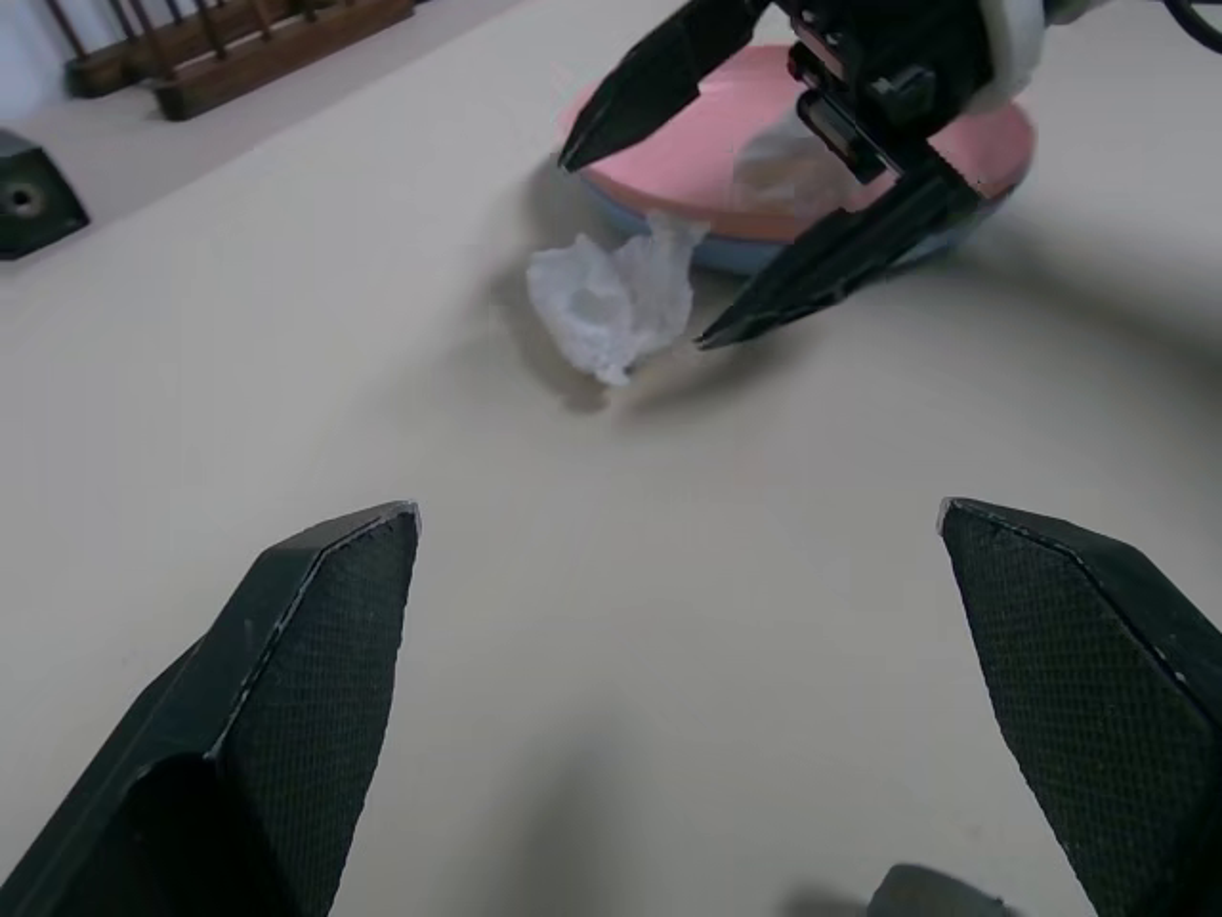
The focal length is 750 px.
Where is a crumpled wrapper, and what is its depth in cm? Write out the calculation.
Pixel: (615, 302)
Endpoints: (544, 325), (691, 285)
Size in pixels = sqrt((691 - 544)^2 + (325 - 285)^2) = 152 px
Physical size ≈ 5.3 cm
Distance = focal length * physical size / size in pixels = 750 * 5.3 / 152 = 26.2 cm
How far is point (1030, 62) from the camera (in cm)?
20.1
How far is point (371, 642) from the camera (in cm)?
8.3
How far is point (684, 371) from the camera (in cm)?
25.1
